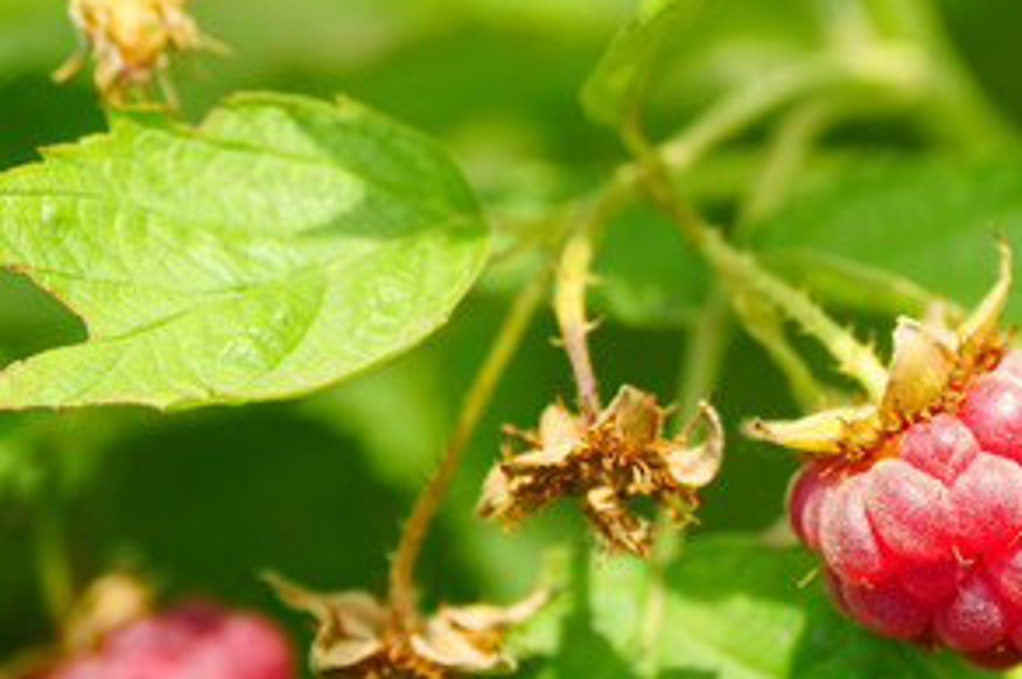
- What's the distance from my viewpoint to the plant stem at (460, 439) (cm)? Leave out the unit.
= 15.9
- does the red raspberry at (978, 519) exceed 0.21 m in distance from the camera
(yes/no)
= no
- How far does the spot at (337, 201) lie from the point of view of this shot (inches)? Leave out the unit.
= 6.5
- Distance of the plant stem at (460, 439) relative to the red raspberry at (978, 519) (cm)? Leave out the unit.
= 3.0
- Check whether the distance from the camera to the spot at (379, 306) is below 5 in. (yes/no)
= no
